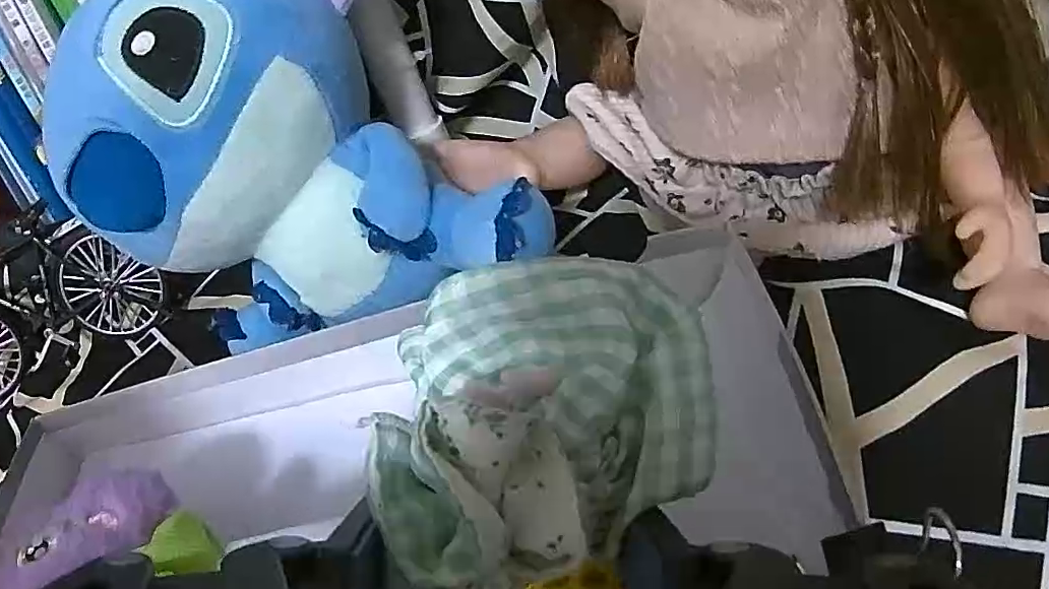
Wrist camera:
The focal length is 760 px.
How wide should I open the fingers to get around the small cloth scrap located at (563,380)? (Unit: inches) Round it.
3 in
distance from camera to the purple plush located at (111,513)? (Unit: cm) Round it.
24 cm
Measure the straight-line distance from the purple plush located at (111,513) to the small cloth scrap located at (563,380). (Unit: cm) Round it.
19 cm
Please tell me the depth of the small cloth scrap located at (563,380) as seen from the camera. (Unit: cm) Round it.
15 cm
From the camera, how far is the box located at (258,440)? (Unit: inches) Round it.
11 in
